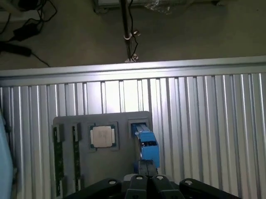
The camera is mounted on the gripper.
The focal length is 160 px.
The distance between the lens and the floor seen at (187, 37) is 118.9 cm.
Between the desk seen at (208, 125) and the disk seen at (146, 145), the one that lies farther from the camera is the desk.
The square silver chip seen at (102, 137) and the floor seen at (187, 37) are 111.8 cm apart.
